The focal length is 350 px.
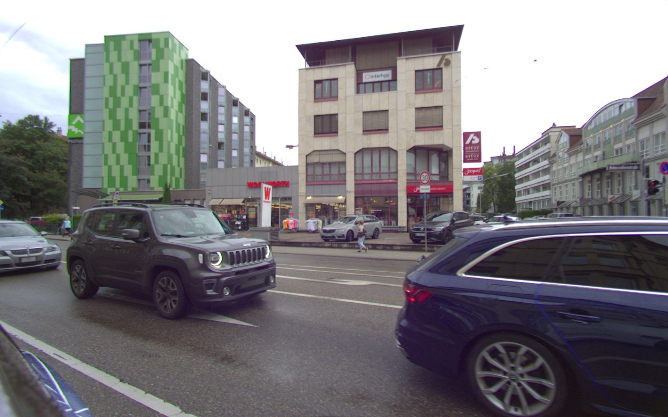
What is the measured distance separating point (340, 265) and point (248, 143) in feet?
174

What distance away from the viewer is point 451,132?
27326 millimetres

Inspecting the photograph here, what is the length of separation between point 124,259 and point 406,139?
2540 cm

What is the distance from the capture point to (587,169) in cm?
4560

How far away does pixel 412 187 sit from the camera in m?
27.8

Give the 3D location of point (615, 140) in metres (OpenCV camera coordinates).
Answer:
(35.19, -8.01, 42.65)

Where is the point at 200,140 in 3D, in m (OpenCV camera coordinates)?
(-16.82, -8.56, 45.52)

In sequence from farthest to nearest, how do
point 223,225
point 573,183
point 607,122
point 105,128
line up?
point 573,183, point 607,122, point 105,128, point 223,225

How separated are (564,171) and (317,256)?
5778cm

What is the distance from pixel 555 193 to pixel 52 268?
70127 mm

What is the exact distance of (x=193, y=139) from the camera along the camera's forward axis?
43.9 metres

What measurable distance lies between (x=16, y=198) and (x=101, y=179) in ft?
125

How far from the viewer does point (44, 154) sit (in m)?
62.5

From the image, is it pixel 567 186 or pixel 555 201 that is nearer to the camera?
pixel 567 186

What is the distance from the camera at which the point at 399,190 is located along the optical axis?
92.2 feet

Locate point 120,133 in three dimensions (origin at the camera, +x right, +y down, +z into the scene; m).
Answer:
(-24.31, -8.42, 40.56)

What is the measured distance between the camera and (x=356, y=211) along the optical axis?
95.6 ft

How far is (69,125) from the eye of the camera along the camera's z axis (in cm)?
4330

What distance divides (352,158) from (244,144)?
37.0m

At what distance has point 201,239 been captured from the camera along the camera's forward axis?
550cm

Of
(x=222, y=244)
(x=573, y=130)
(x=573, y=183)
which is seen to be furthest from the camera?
(x=573, y=130)

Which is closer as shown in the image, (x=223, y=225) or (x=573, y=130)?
(x=223, y=225)

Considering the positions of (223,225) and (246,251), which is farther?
(223,225)
